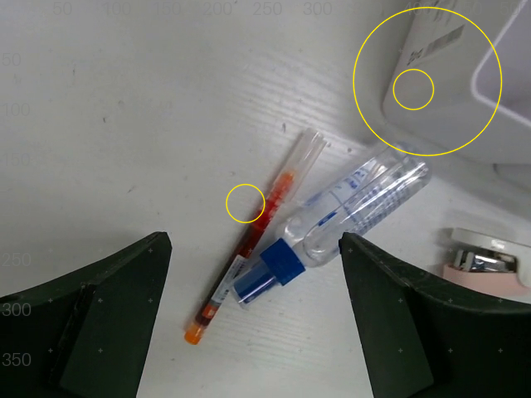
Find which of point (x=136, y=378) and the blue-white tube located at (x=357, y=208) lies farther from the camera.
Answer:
The blue-white tube located at (x=357, y=208) is further.
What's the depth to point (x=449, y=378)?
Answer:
Depth: 0.068 m.
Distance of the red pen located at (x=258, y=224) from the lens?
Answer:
Depth: 0.187 m.
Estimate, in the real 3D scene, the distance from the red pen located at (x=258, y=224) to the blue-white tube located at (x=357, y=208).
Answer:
It's about 0.058 m.
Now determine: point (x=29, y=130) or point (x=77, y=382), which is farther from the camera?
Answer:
It would be point (x=29, y=130).
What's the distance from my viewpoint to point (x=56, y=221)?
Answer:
About 0.168 m from the camera.
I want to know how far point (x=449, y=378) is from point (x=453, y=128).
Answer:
0.147 m
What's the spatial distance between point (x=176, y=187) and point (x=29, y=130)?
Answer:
The distance is about 0.078 m.
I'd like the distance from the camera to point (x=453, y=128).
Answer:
Point (x=453, y=128) sits about 0.176 m away.
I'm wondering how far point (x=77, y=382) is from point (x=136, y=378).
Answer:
0.038 m
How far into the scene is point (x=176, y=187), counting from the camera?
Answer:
0.180 m, roughly.
